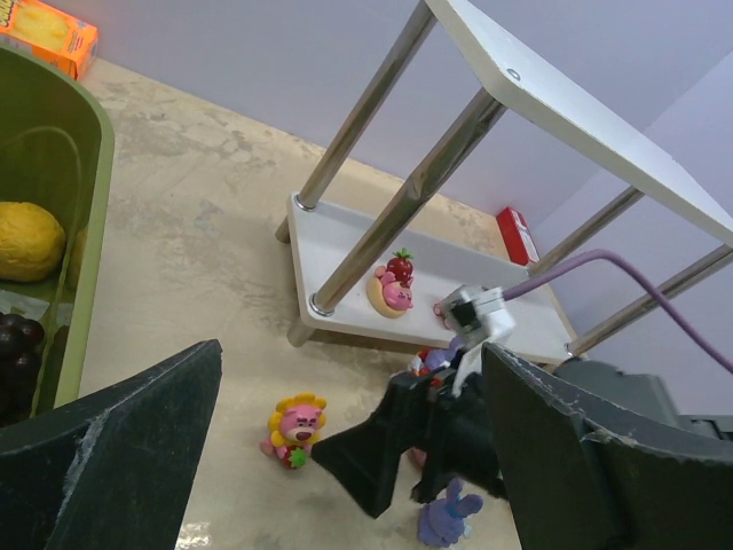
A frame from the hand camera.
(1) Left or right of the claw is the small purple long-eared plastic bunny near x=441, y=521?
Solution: Right
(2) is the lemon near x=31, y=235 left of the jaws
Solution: Yep
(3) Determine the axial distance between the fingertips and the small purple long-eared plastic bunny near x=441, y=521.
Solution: 27 mm
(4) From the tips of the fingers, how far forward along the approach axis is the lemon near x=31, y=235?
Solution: 168 mm
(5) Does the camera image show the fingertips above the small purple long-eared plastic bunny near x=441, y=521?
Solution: Yep
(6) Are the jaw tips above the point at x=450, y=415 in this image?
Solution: Yep
